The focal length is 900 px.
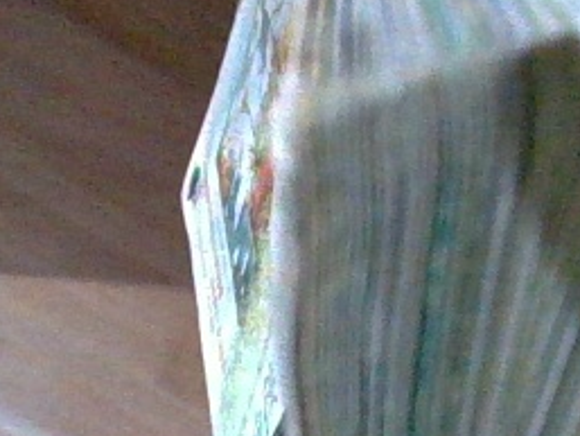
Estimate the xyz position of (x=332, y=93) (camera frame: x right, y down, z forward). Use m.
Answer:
(0.003, -0.008, 0.058)

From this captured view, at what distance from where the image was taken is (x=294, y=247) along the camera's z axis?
0.195 feet

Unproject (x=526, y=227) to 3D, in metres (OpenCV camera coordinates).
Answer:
(0.016, 0.001, 0.060)

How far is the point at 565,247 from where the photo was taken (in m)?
0.061

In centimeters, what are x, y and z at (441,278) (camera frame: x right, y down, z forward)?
(1.0, 0.4, 6.0)

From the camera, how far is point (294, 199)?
2.31 inches

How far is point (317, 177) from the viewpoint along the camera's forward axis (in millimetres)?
58

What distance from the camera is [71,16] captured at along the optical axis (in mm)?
458

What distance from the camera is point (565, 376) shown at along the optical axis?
2.49 inches

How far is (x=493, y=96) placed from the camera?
5.8 centimetres

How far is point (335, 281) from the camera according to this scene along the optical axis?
0.196ft

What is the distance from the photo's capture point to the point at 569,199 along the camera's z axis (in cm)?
6.1
